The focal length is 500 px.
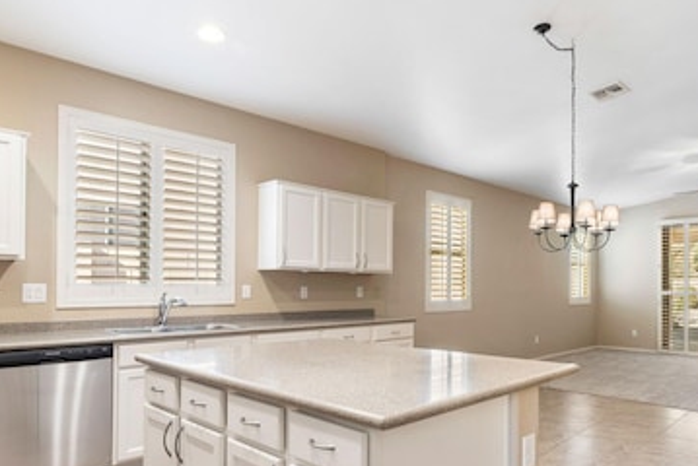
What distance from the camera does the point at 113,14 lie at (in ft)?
11.2

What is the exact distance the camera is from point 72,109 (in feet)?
13.2

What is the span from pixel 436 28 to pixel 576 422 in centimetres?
346

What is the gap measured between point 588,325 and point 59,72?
856 centimetres

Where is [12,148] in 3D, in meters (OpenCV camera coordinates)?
(-1.93, -0.47, 3.50)

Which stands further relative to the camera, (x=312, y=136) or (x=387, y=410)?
(x=312, y=136)

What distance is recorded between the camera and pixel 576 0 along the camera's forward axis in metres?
2.97

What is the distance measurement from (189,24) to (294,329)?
229 cm

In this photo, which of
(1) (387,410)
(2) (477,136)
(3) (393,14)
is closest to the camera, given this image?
(1) (387,410)

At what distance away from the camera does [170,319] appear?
169 inches

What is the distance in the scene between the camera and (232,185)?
4707 millimetres

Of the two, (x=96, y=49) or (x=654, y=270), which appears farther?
(x=654, y=270)

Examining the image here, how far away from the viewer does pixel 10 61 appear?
386 centimetres

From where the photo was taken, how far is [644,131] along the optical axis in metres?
5.05

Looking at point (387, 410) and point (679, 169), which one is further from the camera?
point (679, 169)

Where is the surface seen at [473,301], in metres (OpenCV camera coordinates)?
(1.77, 0.97, 6.79)

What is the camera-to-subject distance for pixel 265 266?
4745 mm

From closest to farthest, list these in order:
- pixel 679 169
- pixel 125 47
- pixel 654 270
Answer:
pixel 125 47, pixel 679 169, pixel 654 270

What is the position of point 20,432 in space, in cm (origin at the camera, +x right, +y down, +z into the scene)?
(-179, 114, 315)

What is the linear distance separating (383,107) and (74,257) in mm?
2622

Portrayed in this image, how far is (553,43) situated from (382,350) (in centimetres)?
250

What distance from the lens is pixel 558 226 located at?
155 inches

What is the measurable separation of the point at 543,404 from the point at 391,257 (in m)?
2.23
